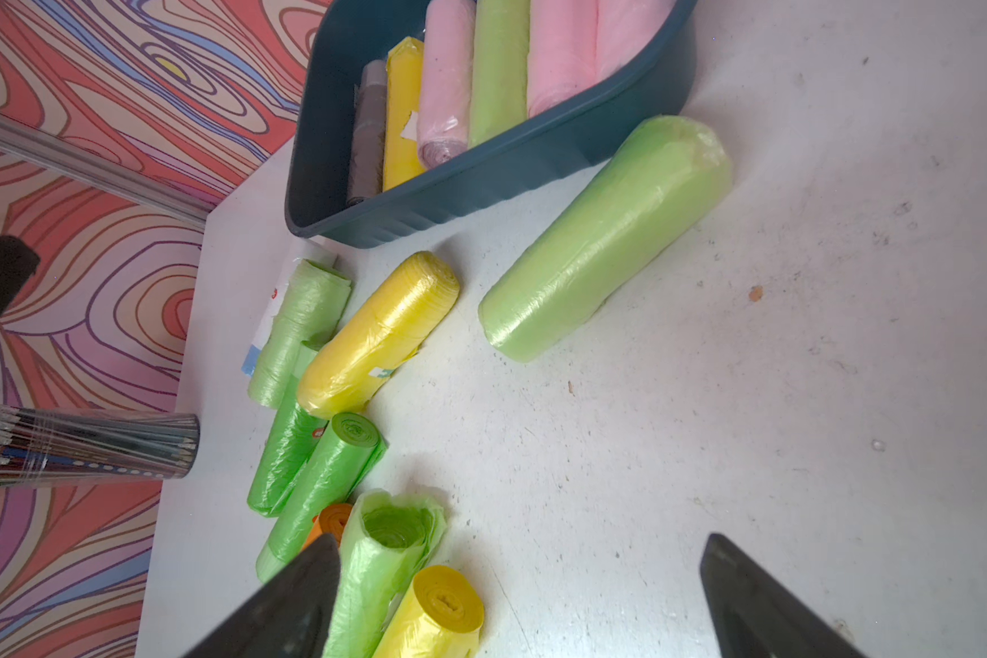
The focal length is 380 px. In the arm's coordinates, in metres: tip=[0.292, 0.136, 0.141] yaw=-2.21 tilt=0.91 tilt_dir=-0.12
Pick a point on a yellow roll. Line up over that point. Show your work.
Yellow roll: at (411, 302)
Spot straight below the gripper: (654, 508)
Offset right in the picture ≈ -0.152 m
Offset up in the picture ≈ 0.126 m
Picture right, in the arm's axes = (cos(yaw), sin(yaw)) = (cos(-2.21), sin(-2.21)) = (-0.597, -0.803)
Picture up, in the arm's axes = (-sin(yaw), cos(yaw)) = (0.803, -0.597)
Move = offset right × picture right + offset up × picture up = -0.152 × (-0.597, -0.803) + 0.126 × (0.803, -0.597) = (0.192, 0.047) m
New position = tip + move = (0.292, 0.136) + (0.192, 0.047) = (0.484, 0.183) m
Distance to move = √(0.192² + 0.047²) = 0.198 m
Already lined up (within 0.02 m)? 0.198 ≥ 0.02, so no
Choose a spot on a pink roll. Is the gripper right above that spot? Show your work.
Pink roll: at (442, 104)
Spot straight below the gripper: (654, 508)
Offset right in the picture ≈ -0.114 m
Offset up in the picture ≈ 0.259 m
Picture right, in the arm's axes = (cos(yaw), sin(yaw)) = (cos(-2.21), sin(-2.21)) = (-0.597, -0.803)
Picture up, in the arm's axes = (-sin(yaw), cos(yaw)) = (0.803, -0.597)
Move = offset right × picture right + offset up × picture up = -0.114 × (-0.597, -0.803) + 0.259 × (0.803, -0.597) = (0.276, -0.063) m
New position = tip + move = (0.292, 0.136) + (0.276, -0.063) = (0.568, 0.073) m
Distance to move = √(0.276² + (-0.063)²) = 0.283 m
Lined up (within 0.02 m)? 0.283 ≥ 0.02, so no
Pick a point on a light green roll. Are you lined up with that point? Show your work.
Light green roll: at (501, 26)
Spot straight below the gripper: (654, 508)
Offset right in the picture ≈ -0.064 m
Offset up in the picture ≈ 0.300 m
Picture right, in the arm's axes = (cos(yaw), sin(yaw)) = (cos(-2.21), sin(-2.21)) = (-0.597, -0.803)
Picture up, in the arm's axes = (-sin(yaw), cos(yaw)) = (0.803, -0.597)
Move = offset right × picture right + offset up × picture up = -0.064 × (-0.597, -0.803) + 0.300 × (0.803, -0.597) = (0.279, -0.128) m
New position = tip + move = (0.292, 0.136) + (0.279, -0.128) = (0.571, 0.008) m
Distance to move = √(0.279² + (-0.128)²) = 0.307 m
Lined up (within 0.02 m)? 0.307 ≥ 0.02, so no
